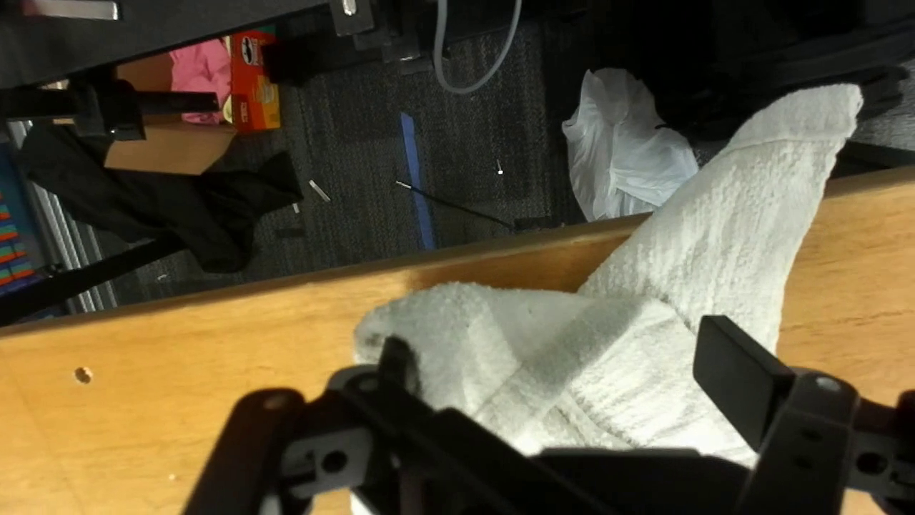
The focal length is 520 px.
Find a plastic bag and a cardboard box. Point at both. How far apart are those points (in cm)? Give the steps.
Plastic bag: at (630, 158), depth ≈ 94.5 cm
Cardboard box: at (182, 147), depth ≈ 99.9 cm
Offset across the image ≈ 83.6 cm
Depth offset = 99.9 − 94.5 = 5.4 cm
Distance = √(offset across the image² + depth offset²) = √(83.6² + 5.4²) = 83.8 cm
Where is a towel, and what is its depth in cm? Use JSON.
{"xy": [560, 365], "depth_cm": 18.2}
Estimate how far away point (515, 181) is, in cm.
116.8
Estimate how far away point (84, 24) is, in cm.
31.6
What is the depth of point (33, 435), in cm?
27.7
